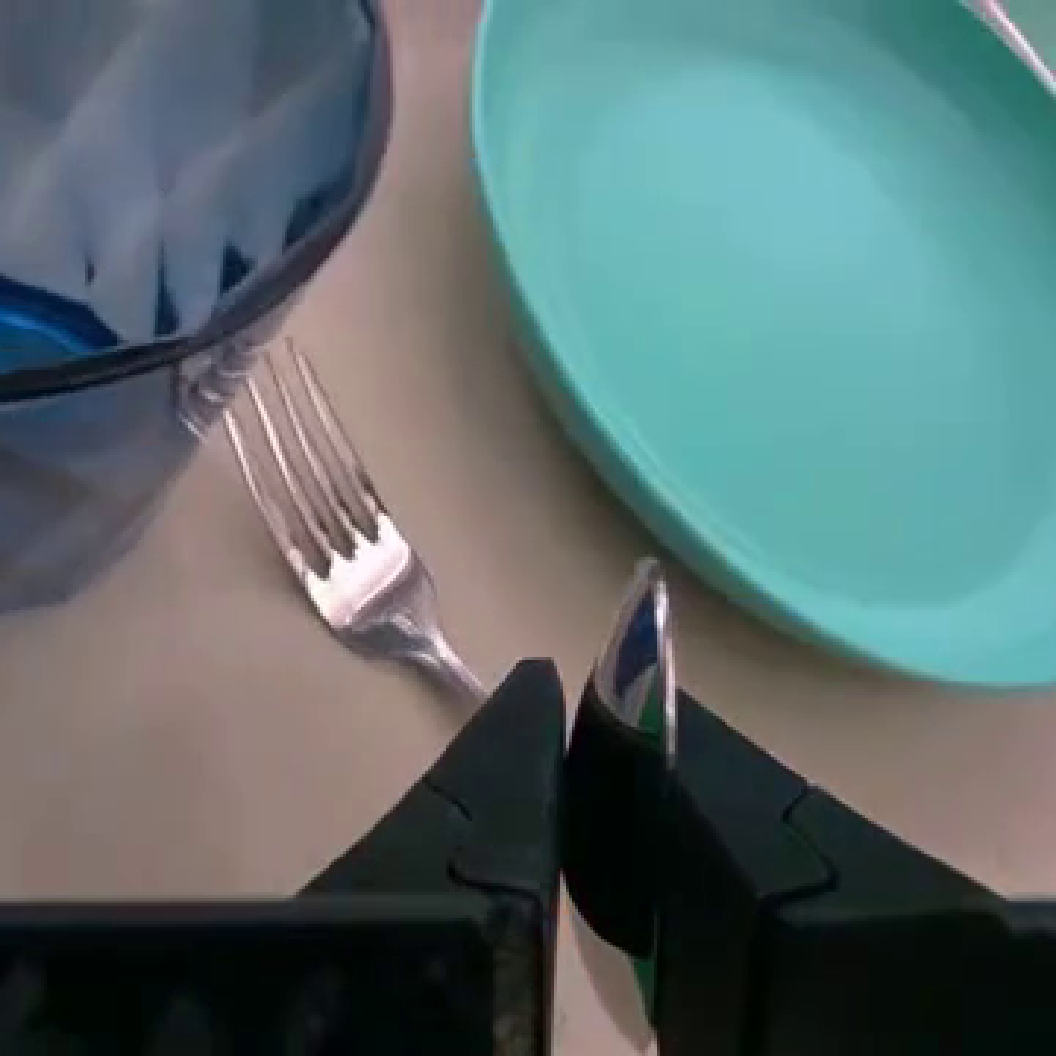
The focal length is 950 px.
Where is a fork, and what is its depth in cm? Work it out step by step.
Location: (353, 558)
Opposite edges: (294, 571), (389, 517)
Apparent span = √((389 - 294)² + (571 - 517)²) = 109 px
True span ≈ 2.4 cm
Depth = focal length · true span / apparent span = 950 · 2.4 / 109 = 20.9 cm
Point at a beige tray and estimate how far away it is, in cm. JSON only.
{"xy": [136, 743], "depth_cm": 16.7}
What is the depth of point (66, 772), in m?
0.161
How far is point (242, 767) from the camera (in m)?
0.173
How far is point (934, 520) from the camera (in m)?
0.269
